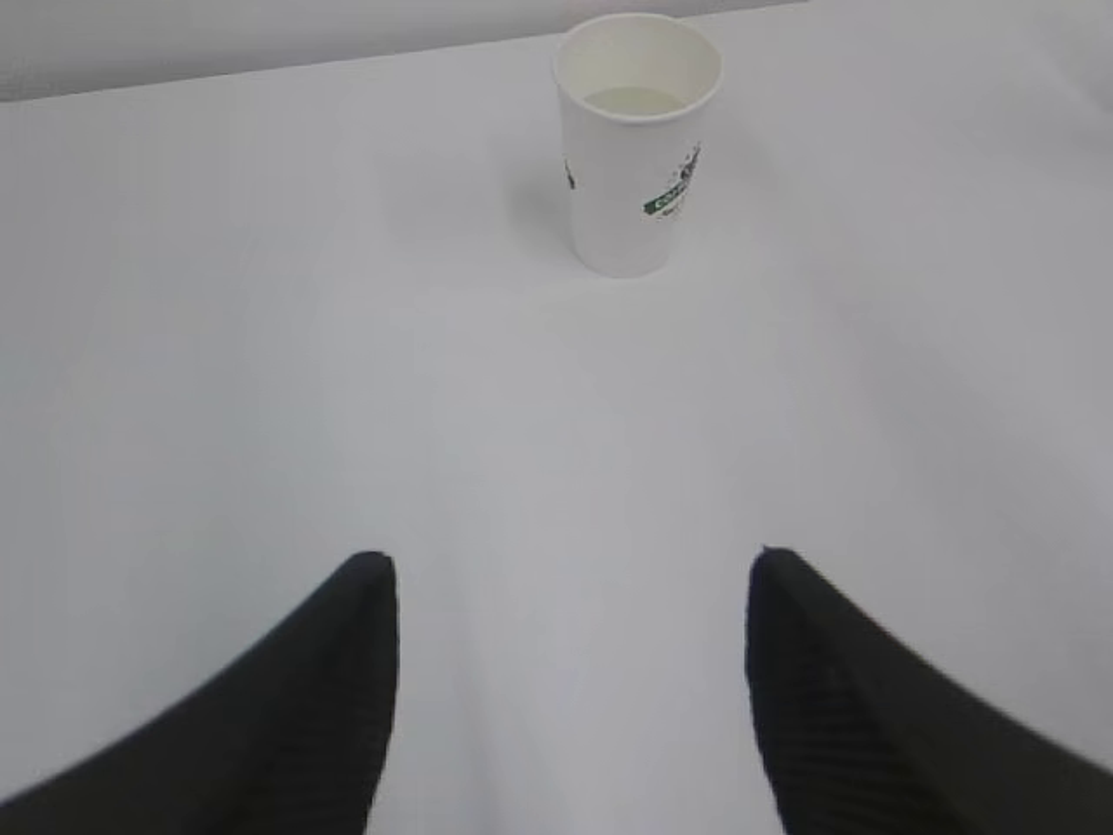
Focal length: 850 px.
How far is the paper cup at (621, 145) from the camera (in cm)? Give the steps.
True size ≈ 6.6 cm
Opposite edges: (564, 145), (699, 145)
Apparent size = 699 − 564 = 135 px
Distance from the camera = focal length × true size / apparent size = 850 × 6.6 / 135 = 41.6 cm
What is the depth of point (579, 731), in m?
0.332
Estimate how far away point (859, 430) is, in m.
0.419
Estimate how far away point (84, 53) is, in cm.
59.6
